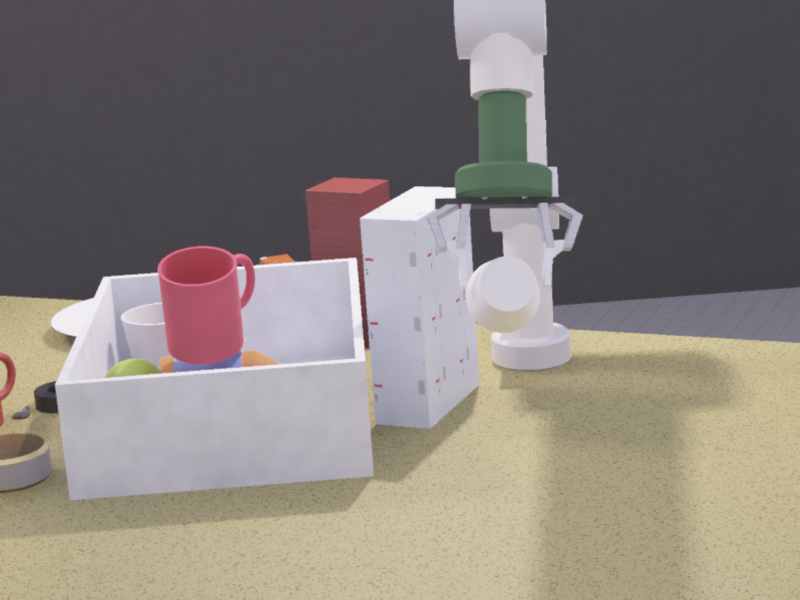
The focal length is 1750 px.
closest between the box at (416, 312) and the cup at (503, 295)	the cup
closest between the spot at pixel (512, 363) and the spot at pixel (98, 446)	the spot at pixel (98, 446)
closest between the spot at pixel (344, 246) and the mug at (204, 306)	the mug at (204, 306)
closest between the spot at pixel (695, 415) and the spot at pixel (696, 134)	the spot at pixel (695, 415)
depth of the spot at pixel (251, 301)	2.08 metres
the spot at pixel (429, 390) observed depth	1.84 metres
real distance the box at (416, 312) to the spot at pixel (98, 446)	0.35 metres
